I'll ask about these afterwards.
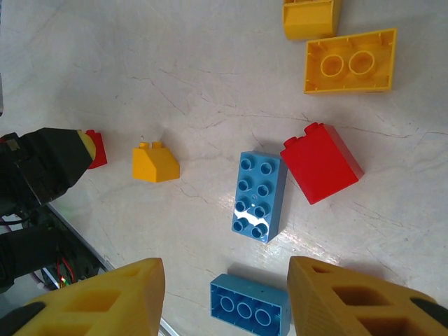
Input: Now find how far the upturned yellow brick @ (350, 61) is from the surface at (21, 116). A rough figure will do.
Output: 49 centimetres
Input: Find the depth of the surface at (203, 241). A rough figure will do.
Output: 26 centimetres
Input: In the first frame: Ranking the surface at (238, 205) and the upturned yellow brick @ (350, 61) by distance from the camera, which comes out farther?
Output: The surface at (238, 205)
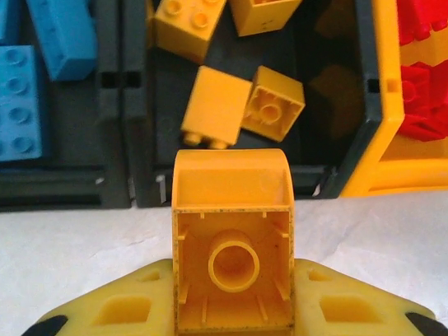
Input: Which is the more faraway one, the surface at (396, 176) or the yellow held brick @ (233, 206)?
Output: The surface at (396, 176)
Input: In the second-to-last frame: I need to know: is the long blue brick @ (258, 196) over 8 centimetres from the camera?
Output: Yes
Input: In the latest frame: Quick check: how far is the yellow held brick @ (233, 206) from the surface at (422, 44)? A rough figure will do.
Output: 25 centimetres
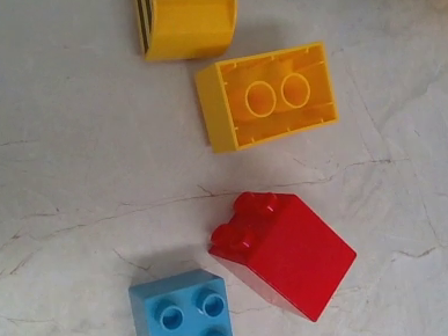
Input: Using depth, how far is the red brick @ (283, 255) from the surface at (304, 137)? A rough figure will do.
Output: 6 centimetres
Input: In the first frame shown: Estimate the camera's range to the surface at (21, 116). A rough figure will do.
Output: 44 centimetres
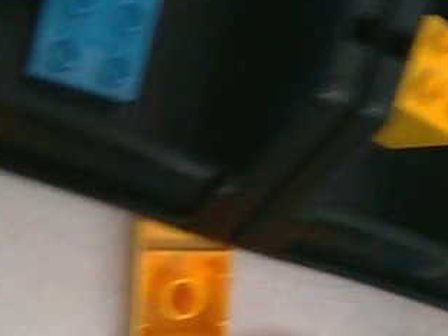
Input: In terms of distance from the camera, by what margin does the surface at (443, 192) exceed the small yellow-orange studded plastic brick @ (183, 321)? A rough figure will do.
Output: 6 centimetres
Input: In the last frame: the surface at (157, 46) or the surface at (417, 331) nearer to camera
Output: The surface at (157, 46)
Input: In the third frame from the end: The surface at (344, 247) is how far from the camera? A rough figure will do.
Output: 23 centimetres
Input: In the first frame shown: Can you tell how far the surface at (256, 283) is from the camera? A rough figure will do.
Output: 23 centimetres
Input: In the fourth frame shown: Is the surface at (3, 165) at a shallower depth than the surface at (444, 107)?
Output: Yes
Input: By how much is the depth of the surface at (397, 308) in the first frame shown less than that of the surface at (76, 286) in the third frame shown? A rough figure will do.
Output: 10 centimetres
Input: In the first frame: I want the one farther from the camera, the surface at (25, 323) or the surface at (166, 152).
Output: The surface at (166, 152)
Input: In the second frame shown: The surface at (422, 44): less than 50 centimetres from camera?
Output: Yes
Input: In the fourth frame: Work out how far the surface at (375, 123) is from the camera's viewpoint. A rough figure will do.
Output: 14 centimetres
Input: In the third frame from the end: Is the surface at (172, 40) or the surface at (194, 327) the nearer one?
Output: The surface at (194, 327)
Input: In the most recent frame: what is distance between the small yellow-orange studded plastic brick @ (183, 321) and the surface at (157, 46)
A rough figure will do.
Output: 9 centimetres
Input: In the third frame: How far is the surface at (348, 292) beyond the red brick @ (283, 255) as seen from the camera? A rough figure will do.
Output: 5 centimetres
